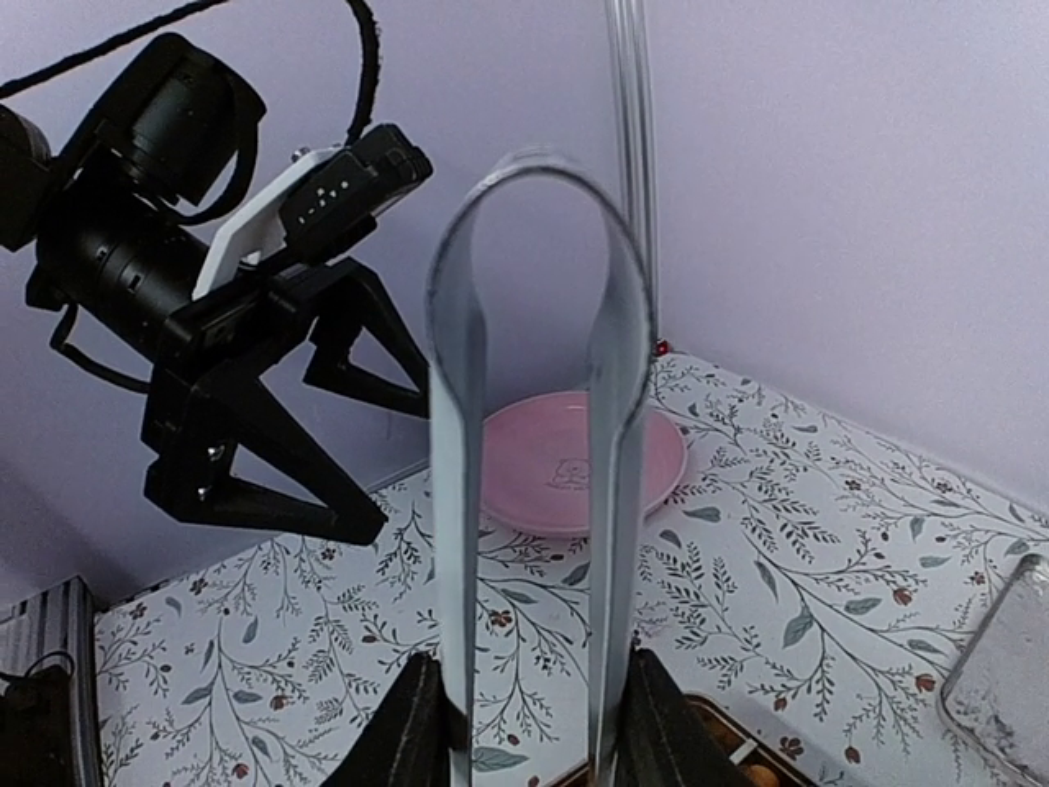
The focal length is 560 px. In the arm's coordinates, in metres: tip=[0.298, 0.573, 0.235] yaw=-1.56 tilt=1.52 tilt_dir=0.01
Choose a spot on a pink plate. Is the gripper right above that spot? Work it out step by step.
Pink plate: pixel (536, 468)
Spot straight below the gripper: (533, 675)
Gap right in the image ≈ -0.015 m
Gap up in the image ≈ 0.352 m
Image right, in the arm's axes = (cos(yaw), sin(yaw)) = (cos(-1.56), sin(-1.56)) = (0.011, -1.000)
Image up, in the arm's axes = (-sin(yaw), cos(yaw)) = (1.000, 0.011)
Move = gap right * image right + gap up * image up = -0.015 * (0.011, -1.000) + 0.352 * (1.000, 0.011) = (0.352, 0.019) m
Target = tip + move = (0.298, 0.573) + (0.352, 0.019) = (0.650, 0.592) m
Distance to move = sqrt(0.352^2 + 0.019^2) = 0.353 m
Lined up (within 0.02 m)? 0.353 >= 0.02, so no
